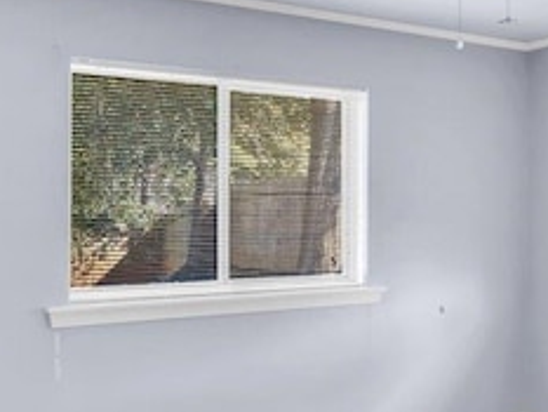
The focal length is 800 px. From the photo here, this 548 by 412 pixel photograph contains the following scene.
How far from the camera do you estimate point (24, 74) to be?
3.63 meters

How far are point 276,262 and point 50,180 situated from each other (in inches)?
50.5

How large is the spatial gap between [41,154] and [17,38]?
0.51m

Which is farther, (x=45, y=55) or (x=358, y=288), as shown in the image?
(x=358, y=288)

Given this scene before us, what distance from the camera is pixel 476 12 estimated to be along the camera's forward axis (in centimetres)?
425

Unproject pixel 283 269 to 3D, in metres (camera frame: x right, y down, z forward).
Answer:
(0.06, 0.35, 4.37)

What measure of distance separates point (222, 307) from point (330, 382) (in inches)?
32.2

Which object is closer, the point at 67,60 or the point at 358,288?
the point at 67,60

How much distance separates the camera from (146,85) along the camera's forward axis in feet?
13.1

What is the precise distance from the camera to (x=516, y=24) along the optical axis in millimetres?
4494

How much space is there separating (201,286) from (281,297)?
42 cm

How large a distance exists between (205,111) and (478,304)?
210 centimetres

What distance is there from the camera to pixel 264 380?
416 centimetres

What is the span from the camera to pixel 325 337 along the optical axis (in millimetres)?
4346

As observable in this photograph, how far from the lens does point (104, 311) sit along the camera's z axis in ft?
12.2

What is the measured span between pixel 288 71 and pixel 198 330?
1.43 metres

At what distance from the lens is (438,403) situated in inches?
187

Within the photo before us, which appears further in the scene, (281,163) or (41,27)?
(281,163)

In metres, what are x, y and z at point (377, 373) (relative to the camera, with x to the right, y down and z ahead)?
(0.60, 0.96, 4.51)

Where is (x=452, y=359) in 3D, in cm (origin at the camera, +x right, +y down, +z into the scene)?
(110, 94, 478)

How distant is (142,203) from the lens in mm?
3952
